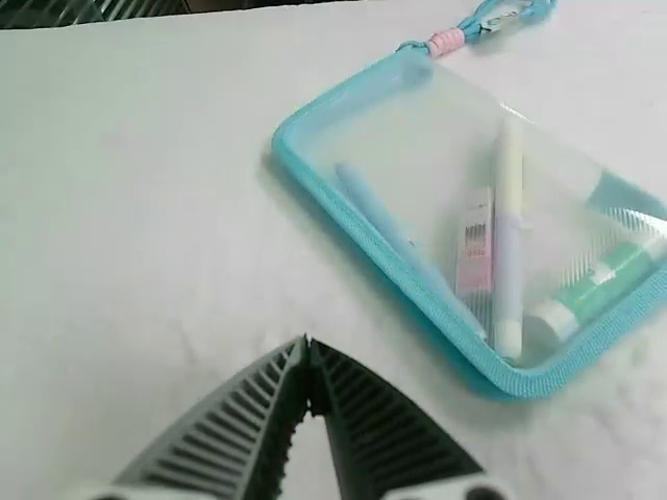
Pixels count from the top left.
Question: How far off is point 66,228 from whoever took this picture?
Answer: 292 mm from the camera.

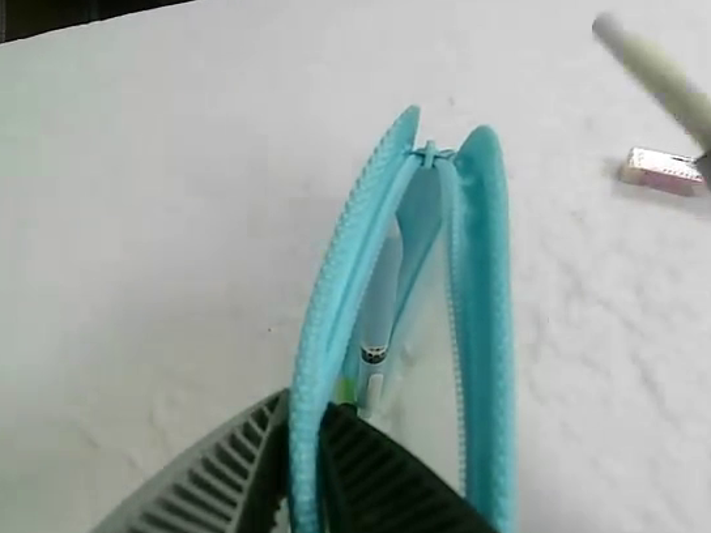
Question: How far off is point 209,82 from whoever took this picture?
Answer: 428 mm from the camera.

